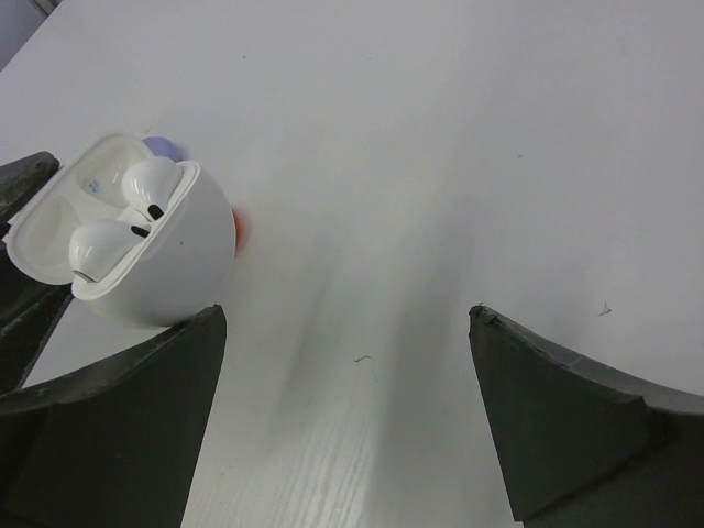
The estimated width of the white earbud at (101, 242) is 1.6cm.
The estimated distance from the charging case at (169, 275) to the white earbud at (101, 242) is 1.7cm.
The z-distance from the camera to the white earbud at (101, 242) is 10.3cm.
